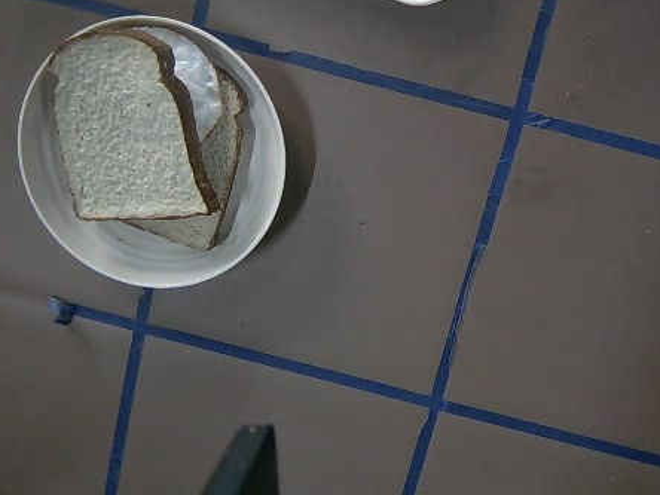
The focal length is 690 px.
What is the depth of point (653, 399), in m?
0.546
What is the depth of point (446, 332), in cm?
54.4
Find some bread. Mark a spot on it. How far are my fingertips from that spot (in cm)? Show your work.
Where the fingertips would meet: at (481, 436), depth ≈ 16.0 cm
Bread: at (133, 156), depth ≈ 49.2 cm
Ahead = object depth − fingertip depth = 49.2 − 16.0 = 33.2 cm
Right of the fingertips ≈ -22.4 cm
Down from the fingertips ≈ -7.9 cm
Distance = √(ahead² + right² + down²) = √(33.2² + (-22.4)² + (-7.9)²) = 40.8 cm
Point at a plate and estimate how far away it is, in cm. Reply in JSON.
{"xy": [128, 254], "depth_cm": 53.7}
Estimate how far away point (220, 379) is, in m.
0.562
